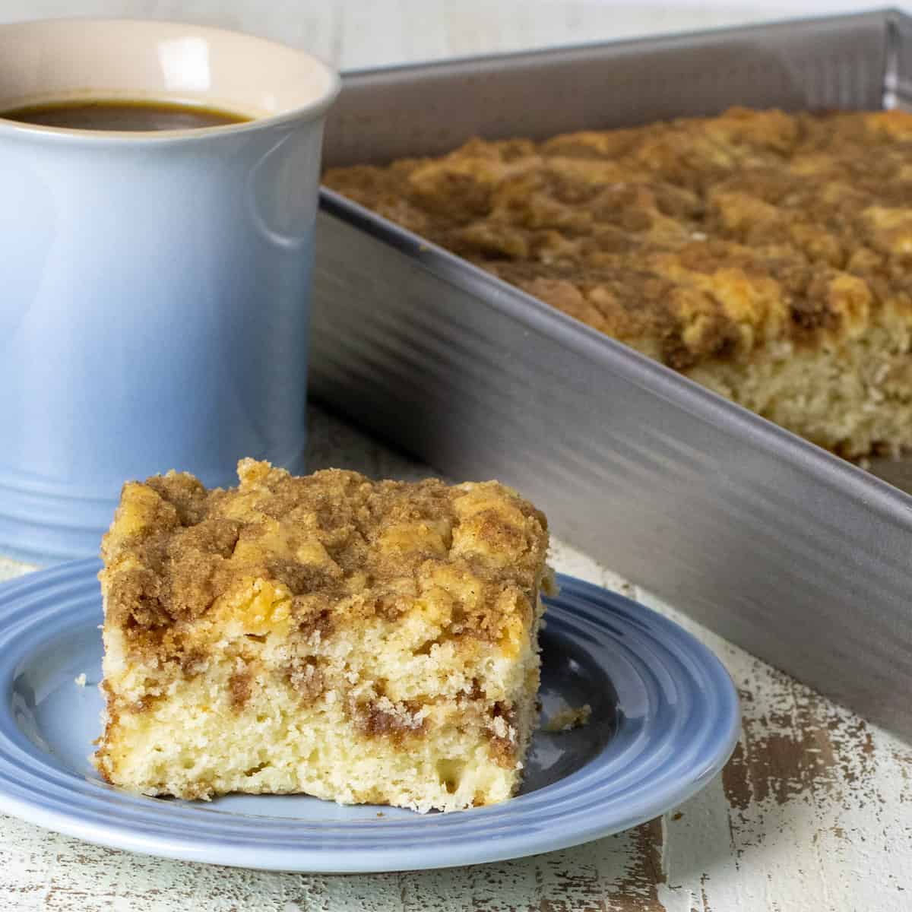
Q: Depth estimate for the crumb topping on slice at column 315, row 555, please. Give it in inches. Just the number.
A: 17.3
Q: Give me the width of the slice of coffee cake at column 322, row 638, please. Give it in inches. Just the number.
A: 2.9
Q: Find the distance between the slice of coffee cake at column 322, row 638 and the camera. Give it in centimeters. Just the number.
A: 42.6
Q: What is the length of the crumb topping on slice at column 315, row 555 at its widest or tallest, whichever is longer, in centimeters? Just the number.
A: 7.9
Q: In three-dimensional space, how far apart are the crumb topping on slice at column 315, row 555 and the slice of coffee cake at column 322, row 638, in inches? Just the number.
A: 0.8
